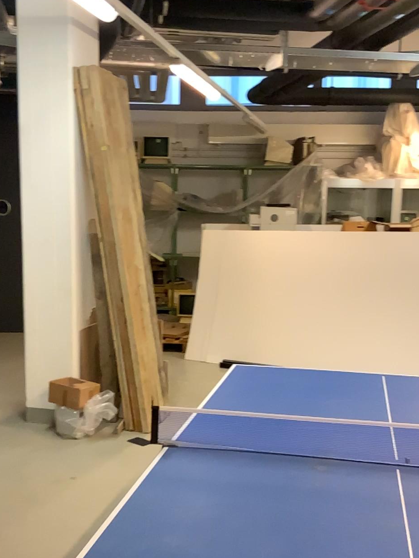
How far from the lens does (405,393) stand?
3.09 meters

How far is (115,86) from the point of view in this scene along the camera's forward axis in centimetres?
500

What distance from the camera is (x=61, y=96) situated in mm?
4875

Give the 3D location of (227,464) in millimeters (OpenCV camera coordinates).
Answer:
(54, 579, 2224)

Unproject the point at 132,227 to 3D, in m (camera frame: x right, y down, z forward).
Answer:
(-0.52, -0.34, 4.86)

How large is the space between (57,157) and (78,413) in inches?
68.5

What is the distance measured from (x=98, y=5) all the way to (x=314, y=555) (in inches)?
137

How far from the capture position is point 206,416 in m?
2.60

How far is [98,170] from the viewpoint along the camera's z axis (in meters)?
4.93

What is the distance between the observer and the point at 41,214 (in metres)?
4.92

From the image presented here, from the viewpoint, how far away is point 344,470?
219cm

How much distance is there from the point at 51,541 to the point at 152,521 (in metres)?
1.70

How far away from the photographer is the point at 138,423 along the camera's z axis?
487cm

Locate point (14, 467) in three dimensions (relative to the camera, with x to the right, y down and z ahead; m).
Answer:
(-1.17, 1.13, 4.23)

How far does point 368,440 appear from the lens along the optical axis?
228 cm
